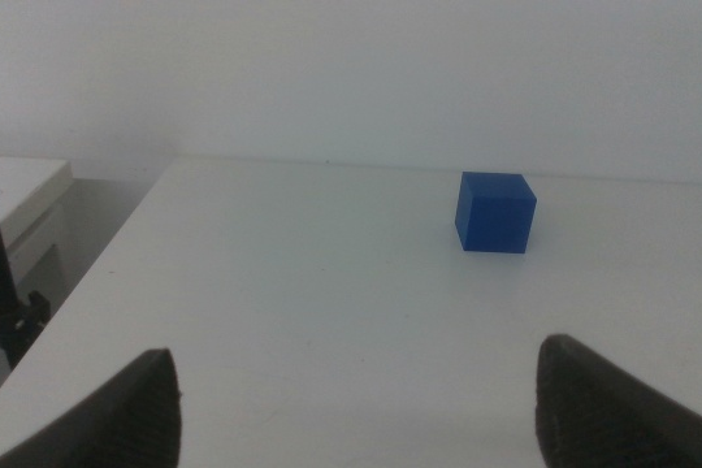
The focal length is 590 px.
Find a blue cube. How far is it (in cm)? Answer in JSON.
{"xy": [495, 202], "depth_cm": 46.2}
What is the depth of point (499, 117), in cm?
60.8
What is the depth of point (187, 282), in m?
0.442
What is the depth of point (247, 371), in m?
0.360
